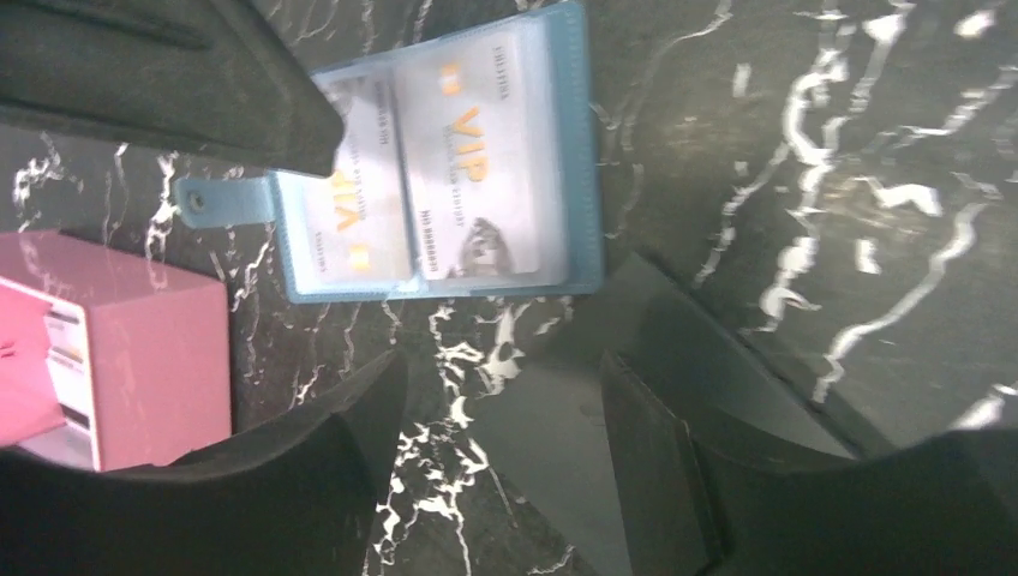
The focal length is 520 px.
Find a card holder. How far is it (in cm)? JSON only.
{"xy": [454, 210], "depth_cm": 20.4}
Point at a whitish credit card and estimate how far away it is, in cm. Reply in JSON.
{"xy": [461, 81], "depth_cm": 19.2}
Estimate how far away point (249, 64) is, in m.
0.116
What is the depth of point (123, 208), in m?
0.308
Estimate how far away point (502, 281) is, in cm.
20.1
